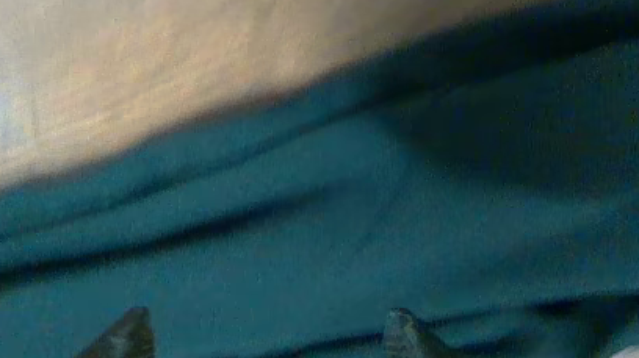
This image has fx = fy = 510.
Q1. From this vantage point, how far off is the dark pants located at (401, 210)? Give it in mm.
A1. 207 mm

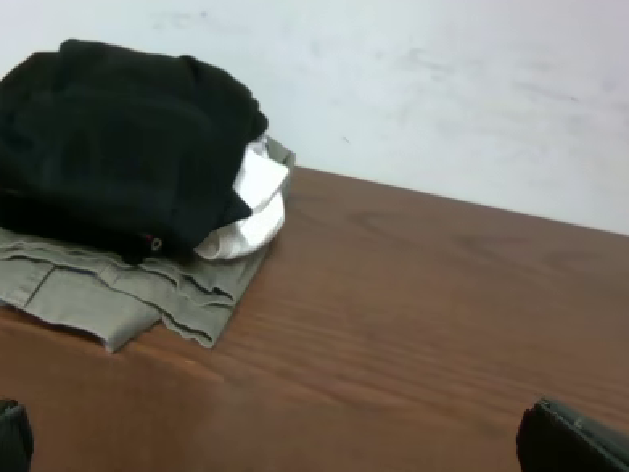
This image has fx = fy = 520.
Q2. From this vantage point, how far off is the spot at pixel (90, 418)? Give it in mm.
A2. 272 mm

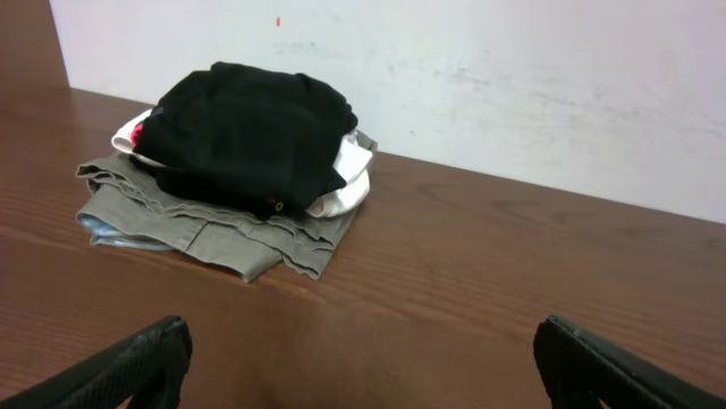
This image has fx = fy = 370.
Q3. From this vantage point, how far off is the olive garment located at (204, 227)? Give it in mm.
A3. 327 mm

